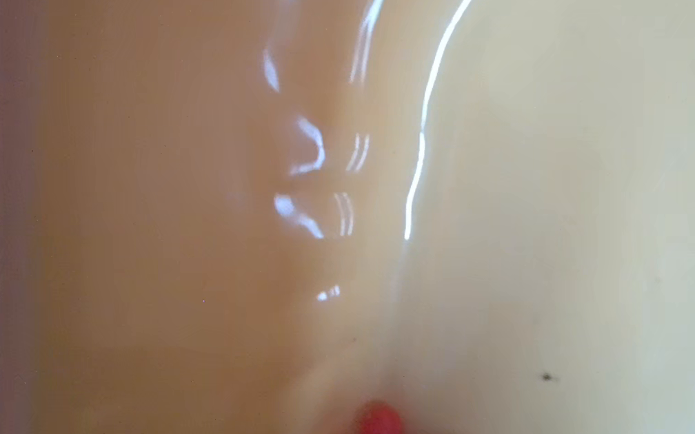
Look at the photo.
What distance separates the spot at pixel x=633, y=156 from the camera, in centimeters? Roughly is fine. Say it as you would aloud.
Seven centimetres

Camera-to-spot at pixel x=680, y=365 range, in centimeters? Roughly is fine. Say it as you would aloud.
Seven centimetres

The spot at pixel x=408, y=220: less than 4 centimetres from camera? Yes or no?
No

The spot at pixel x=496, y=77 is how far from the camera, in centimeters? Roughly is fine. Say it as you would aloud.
Eight centimetres

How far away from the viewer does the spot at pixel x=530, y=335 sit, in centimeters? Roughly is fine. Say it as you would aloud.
Nine centimetres

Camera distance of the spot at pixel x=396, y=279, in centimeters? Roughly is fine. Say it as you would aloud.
Ten centimetres

